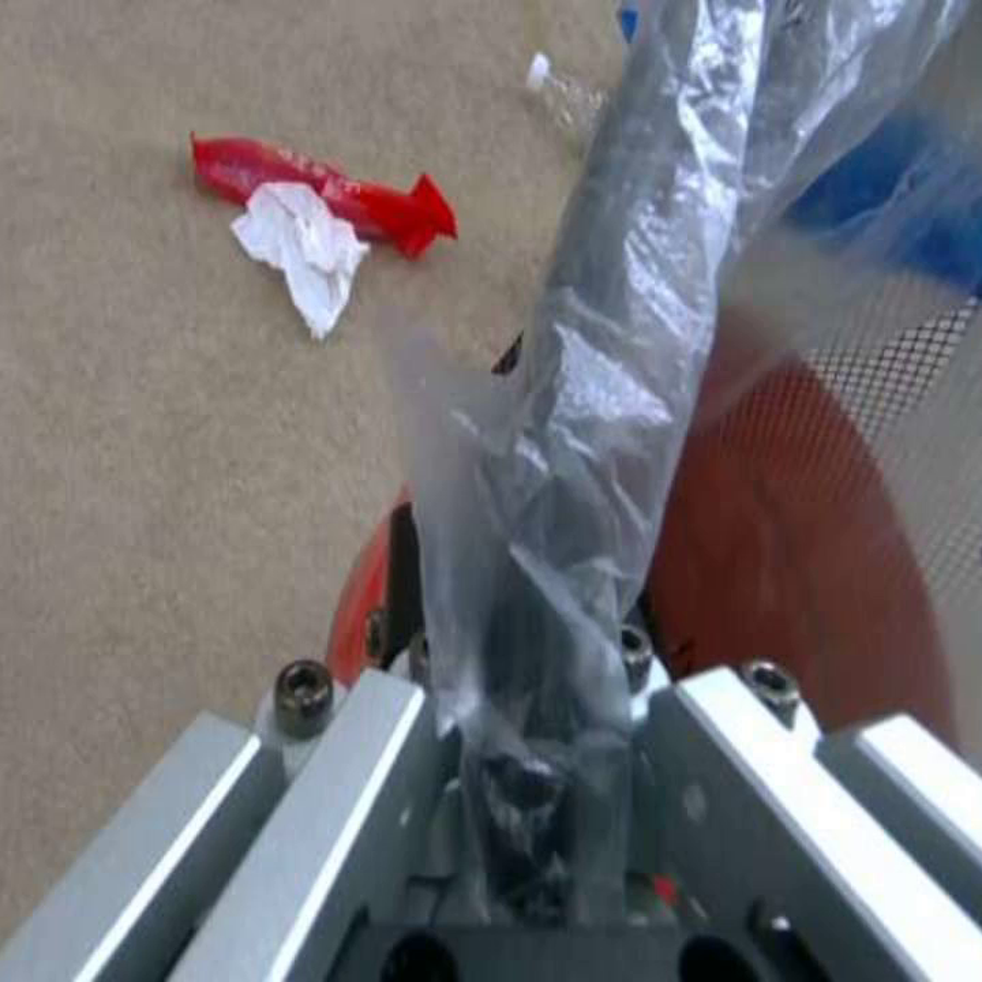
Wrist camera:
1. Width of the white tissue at (291,233) please. In centimetres, please. A rough figure will do.
7
2. please estimate depth for the white tissue at (291,233)
In centimetres, please. A rough figure will do.
56
